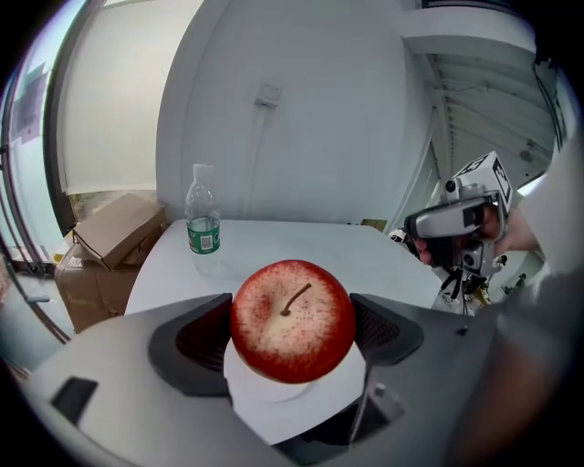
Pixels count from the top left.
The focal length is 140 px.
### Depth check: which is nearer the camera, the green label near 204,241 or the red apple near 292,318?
red apple

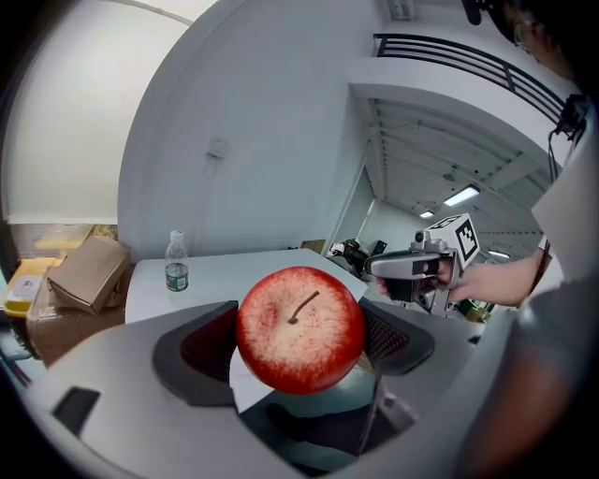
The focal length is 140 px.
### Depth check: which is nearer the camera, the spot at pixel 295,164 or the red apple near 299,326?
red apple near 299,326

